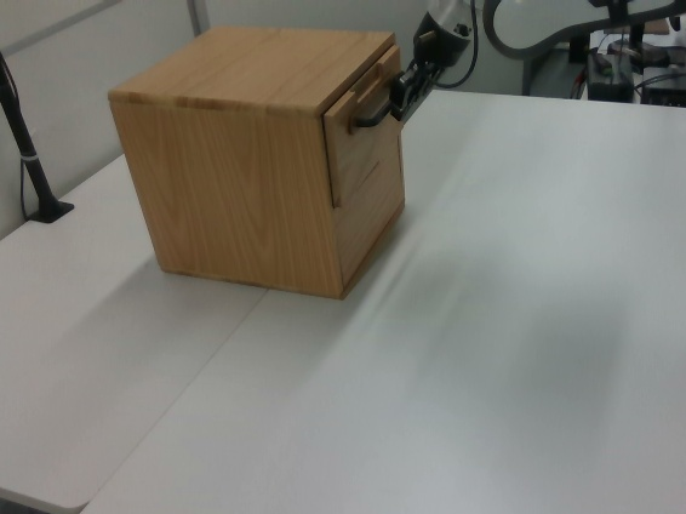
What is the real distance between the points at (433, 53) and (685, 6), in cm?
34.8
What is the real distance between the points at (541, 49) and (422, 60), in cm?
21.2
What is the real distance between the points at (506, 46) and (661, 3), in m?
0.183
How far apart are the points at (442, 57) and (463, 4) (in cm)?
8.8
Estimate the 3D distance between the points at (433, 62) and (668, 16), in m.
0.335
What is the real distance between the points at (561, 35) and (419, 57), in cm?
24.1
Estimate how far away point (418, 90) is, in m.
1.118
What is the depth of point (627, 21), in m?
0.867
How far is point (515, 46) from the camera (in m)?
0.912
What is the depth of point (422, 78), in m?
1.104
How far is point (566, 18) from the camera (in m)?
0.880
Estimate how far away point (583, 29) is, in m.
0.884
